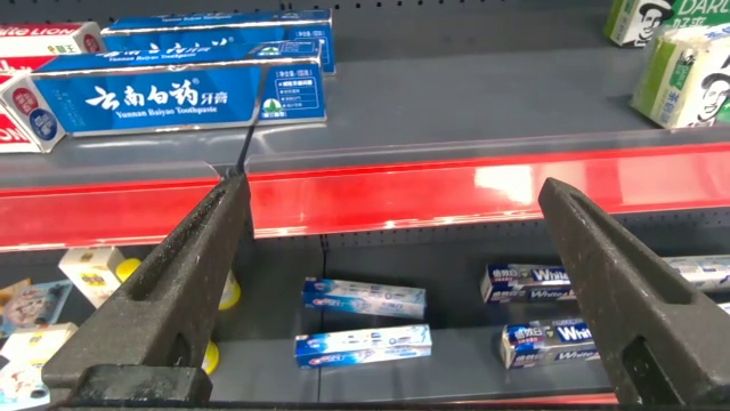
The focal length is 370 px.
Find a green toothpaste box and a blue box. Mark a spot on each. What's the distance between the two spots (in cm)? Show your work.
Green toothpaste box: at (682, 91), depth ≈ 22.0 cm
Blue box: at (199, 87), depth ≈ 24.2 cm
Difference in the image plane ≈ 29.8 cm
Depth difference = 24.2 − 22.0 = 2.2 cm
Total distance = √(difference in the image plane² + depth difference²) = √(29.8² + 2.2²) = 29.9 cm
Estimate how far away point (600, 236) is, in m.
0.099
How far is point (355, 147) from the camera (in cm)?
23.2
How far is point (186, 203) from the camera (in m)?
0.230
